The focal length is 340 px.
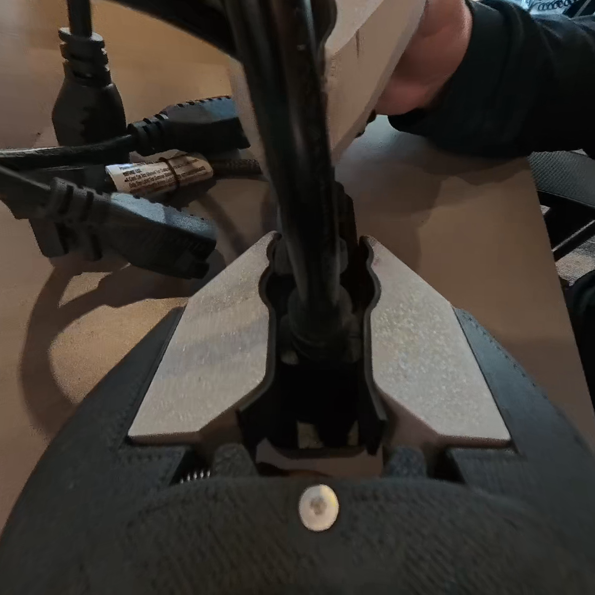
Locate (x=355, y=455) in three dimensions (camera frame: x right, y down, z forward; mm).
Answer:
(27, 70, 156)

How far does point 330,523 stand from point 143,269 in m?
0.155

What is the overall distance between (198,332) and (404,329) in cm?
5.2

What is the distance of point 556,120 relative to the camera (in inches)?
9.45

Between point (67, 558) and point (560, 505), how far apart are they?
2.90 inches

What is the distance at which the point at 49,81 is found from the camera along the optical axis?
0.697ft

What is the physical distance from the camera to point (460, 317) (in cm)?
8.9

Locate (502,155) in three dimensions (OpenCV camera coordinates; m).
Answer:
(0.172, -0.120, 0.263)

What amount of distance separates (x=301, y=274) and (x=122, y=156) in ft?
0.464

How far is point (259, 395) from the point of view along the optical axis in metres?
0.073

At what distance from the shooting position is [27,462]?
0.455ft

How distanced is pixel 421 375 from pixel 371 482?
0.028 meters

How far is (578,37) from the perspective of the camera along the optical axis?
213 mm

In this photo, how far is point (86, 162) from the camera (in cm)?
15.6

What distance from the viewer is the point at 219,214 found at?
19.6 centimetres

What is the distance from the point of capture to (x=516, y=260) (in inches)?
8.80

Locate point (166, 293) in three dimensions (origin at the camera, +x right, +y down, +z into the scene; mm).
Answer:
(-63, -3, 173)
